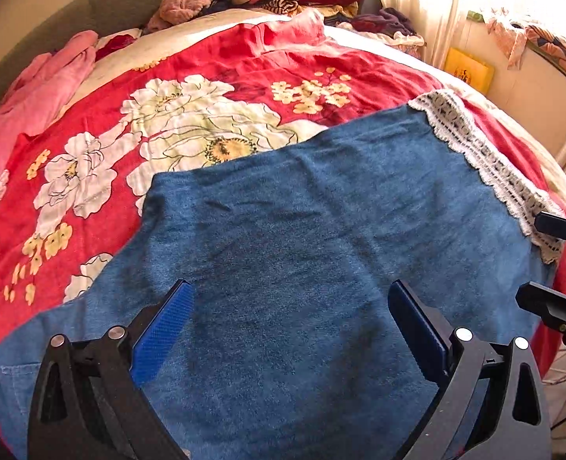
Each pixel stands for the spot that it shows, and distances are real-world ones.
point [244, 342] to point [212, 63] dist ... 0.381 m
point [267, 303] camera depth ... 0.111 m
distance from point [267, 303] to point [317, 230] ... 0.047 m
more distant: point [212, 63] or point [143, 128] ... point [212, 63]
